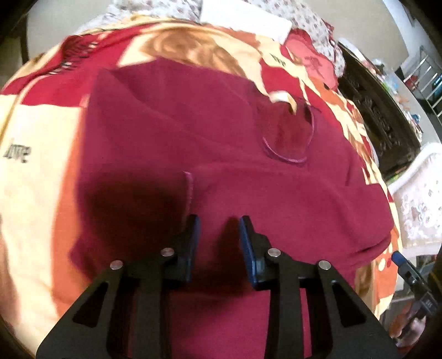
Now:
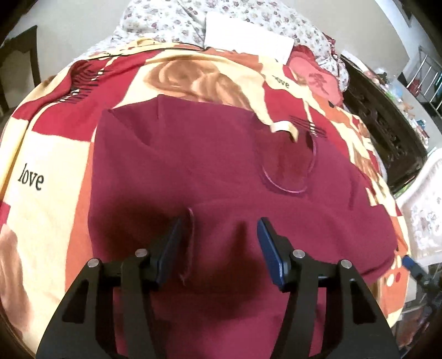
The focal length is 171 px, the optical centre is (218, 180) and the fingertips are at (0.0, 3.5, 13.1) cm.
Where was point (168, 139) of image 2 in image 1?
[168, 100]
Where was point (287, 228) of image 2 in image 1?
[287, 199]
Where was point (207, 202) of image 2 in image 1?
[207, 165]
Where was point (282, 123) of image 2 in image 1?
[281, 94]
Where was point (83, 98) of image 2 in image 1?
[74, 69]
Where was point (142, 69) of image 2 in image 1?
[137, 39]
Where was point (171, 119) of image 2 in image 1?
[171, 81]
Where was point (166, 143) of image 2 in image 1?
[166, 104]
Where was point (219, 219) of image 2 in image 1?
[218, 185]
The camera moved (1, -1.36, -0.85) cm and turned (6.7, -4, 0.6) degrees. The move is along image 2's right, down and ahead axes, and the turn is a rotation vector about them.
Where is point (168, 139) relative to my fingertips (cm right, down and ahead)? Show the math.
In image 1: (168, 100)
Lens distortion: too large to triangulate
Depth ≈ 13.9 cm
Right of the camera ≈ -4.3 cm
Down from the camera ≈ -3.5 cm
Offset = (right, down, depth) - fingertips = (-4.3, -3.5, 13.9) - (0.0, 3.5, 13.1) = (-4.3, -7.0, 0.8) cm
Between the fingers? no
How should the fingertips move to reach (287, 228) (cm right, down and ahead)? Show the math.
In image 1: (287, 199)
Lens distortion: too large to triangulate
Depth ≈ 14.9 cm
Right of the camera ≈ 6.6 cm
Down from the camera ≈ 4.6 cm
Offset = (right, down, depth) - fingertips = (6.6, 4.6, 14.9) - (0.0, 3.5, 13.1) = (6.6, 1.1, 1.8) cm
Between the fingers? no
